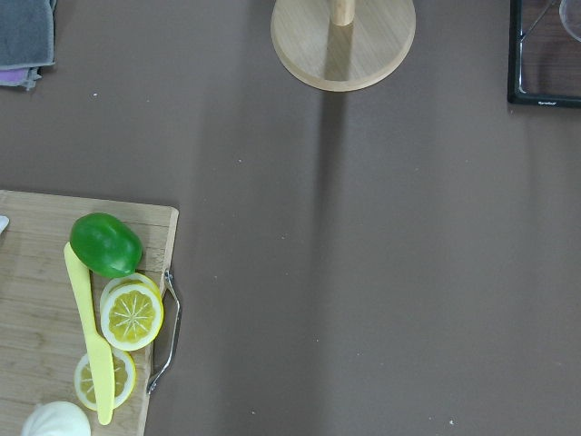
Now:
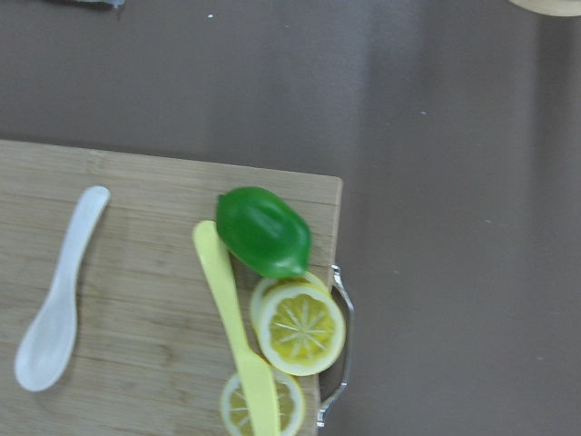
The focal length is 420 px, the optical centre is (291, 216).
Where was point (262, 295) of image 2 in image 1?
[108, 293]
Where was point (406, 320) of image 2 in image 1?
[221, 313]
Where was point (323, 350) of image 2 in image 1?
[146, 331]
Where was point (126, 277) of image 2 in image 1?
[15, 282]
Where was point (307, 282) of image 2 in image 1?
[141, 282]
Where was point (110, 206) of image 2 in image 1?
[8, 230]
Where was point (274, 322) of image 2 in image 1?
[113, 311]
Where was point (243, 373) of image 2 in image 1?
[90, 352]
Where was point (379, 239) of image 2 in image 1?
[204, 253]
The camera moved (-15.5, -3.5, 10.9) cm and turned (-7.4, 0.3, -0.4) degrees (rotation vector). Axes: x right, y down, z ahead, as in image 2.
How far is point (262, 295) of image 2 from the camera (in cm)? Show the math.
Same point in image 1: (108, 293)
Lens distortion: small
Without the rotation = (108, 293) rotated by (7.4, -0.3, 0.4) degrees = (108, 237)
Shift in x = 108 − 262 = -154 px
Pixels from centre = 108 − 291 = -183 px
Depth = (focal length × move right − pixels from centre × move ahead) ÷ shift = (420 × (-15.5) − (-183) × 10.9) ÷ (-154) = (-6510 − (-1994.7)) ÷ (-154) = -4515.3 ÷ (-154) = 29.3 cm
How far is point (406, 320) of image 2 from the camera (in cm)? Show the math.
Same point in image 1: (221, 313)
Lens distortion: small
Without the rotation = (221, 313) rotated by (7.4, -0.3, 0.4) degrees = (220, 257)
Shift in x = 220 − 406 = -186 px
Pixels from centre = 220 − 291 = -71 px
Depth = (focal length × move right − pixels from centre × move ahead) ÷ shift = (420 × (-15.5) − (-71) × 10.9) ÷ (-186) = (-6510 − (-773.9)) ÷ (-186) = -5736.1 ÷ (-186) = 30.8 cm
